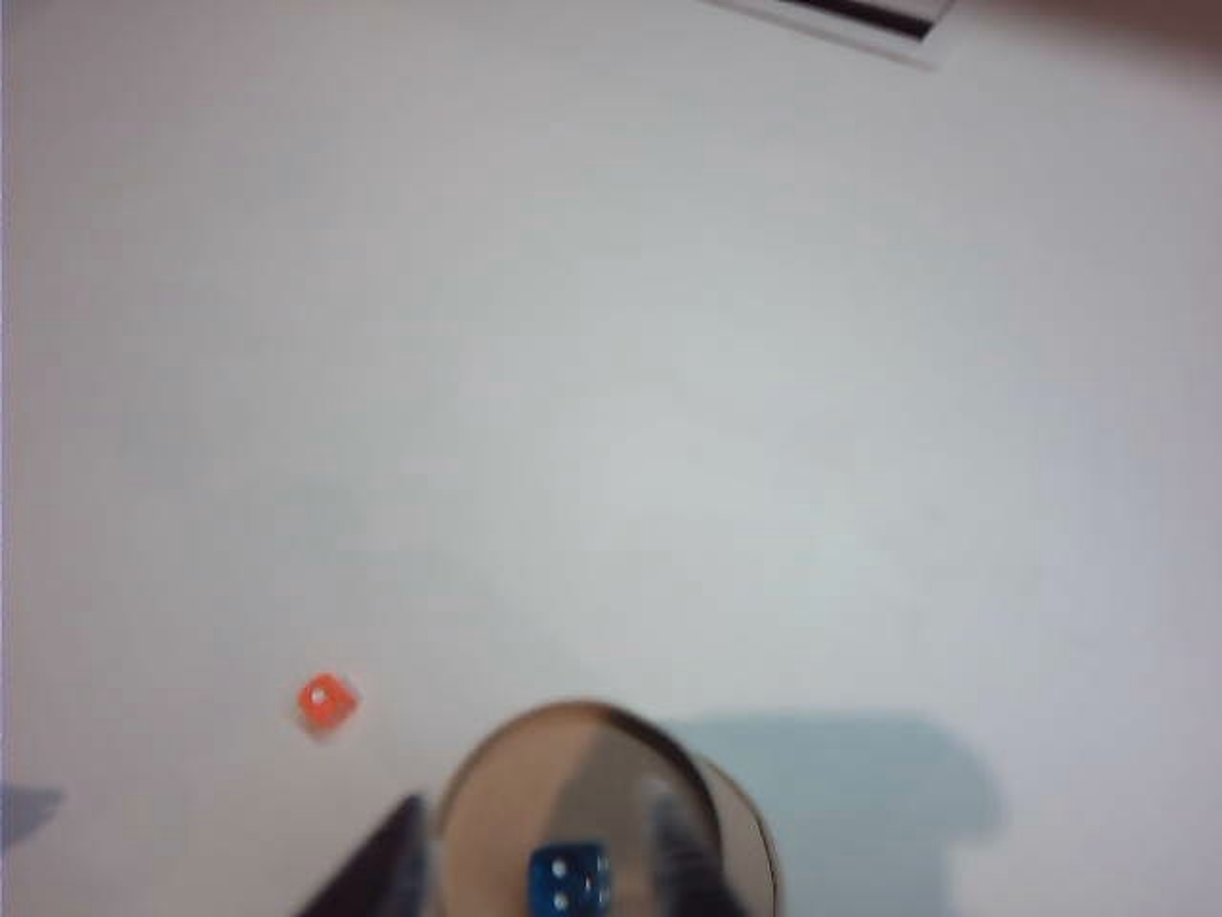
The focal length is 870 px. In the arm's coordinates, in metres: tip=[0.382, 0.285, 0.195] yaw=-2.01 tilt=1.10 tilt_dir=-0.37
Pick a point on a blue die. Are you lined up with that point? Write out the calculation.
Blue die: pixel (569, 874)
Where the gripper would land, going straight down: (617, 865)
Error right in the picture ≈ -0.008 m
Error up in the picture ≈ -0.002 m
Picture right, in the arm's axes = (cos(yaw), sin(yaw)) = (cos(-2.01), sin(-2.01)) = (-0.425, -0.905)
Picture up, in the arm's axes = (-sin(yaw), cos(yaw)) = (0.905, -0.425)
Move = error right × picture right + error up × picture up = -0.008 × (-0.425, -0.905) + (-0.002) × (0.905, -0.425) = (0.002, 0.008) m
Goal = tip + move = (0.382, 0.285) + (0.002, 0.008) = (0.384, 0.293) m
Distance to move = √(0.002² + 0.008²) = 0.008 m
Lined up (within 0.02 m)? 0.008 < 0.02, so yes
